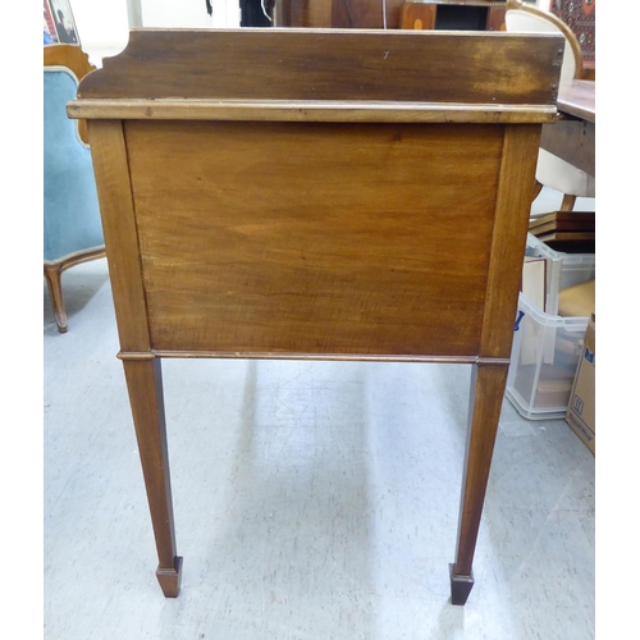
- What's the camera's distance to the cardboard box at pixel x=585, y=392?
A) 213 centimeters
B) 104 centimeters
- A)
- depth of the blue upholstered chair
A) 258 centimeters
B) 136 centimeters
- A)
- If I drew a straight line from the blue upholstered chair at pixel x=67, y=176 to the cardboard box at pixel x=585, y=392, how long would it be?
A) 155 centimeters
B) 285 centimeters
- A)
